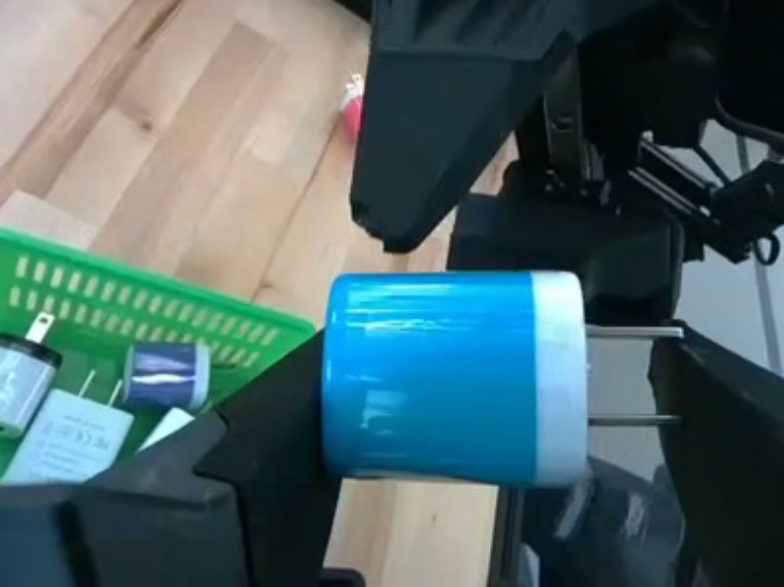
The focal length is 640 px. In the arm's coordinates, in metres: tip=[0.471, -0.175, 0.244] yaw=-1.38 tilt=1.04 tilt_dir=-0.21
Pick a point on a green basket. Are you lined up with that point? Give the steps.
Green basket: at (8, 280)
Going straight down, the gripper lands at: (159, 534)
Gap right in the image ≈ -0.090 m
Gap up in the image ≈ 0.091 m
Image right, in the arm's axes = (cos(yaw), sin(yaw)) = (cos(-1.38), sin(-1.38)) = (0.190, -0.982)
Image up, in the arm's axes = (-sin(yaw), cos(yaw)) = (0.982, 0.190)
Move = gap right × image right + gap up × image up = -0.090 × (0.190, -0.982) + 0.091 × (0.982, 0.190) = (0.072, 0.106) m
New position = tip + move = (0.471, -0.175) + (0.072, 0.106) = (0.543, -0.069) m
Distance to move = √(0.072² + 0.106²) = 0.128 m
Lined up (within 0.02 m)? 0.128 ≥ 0.02, so no
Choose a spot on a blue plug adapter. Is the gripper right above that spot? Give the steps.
Blue plug adapter: at (450, 373)
Going straight down, the gripper lands at: (159, 534)
Gap right in the image ≈ -0.023 m (measured parallel to the ground, though from here the point appears right of the landing spot)
Gap up in the image ≈ -0.015 m (measured parallel to the ground, though from here the point appears above the landing spot)
Image right, in the arm's axes = (cos(yaw), sin(yaw)) = (cos(-1.38), sin(-1.38)) = (0.190, -0.982)
Image up, in the arm's axes = (-sin(yaw), cos(yaw)) = (0.982, 0.190)
Move = gap right × image right + gap up × image up = -0.023 × (0.190, -0.982) + (-0.015) × (0.982, 0.190) = (-0.019, 0.020) m
New position = tip + move = (0.471, -0.175) + (-0.019, 0.020) = (0.452, -0.155) m
Distance to move = √((-0.019)² + 0.020²) = 0.028 m
Lined up (within 0.02 m)? 0.028 ≥ 0.02, so no
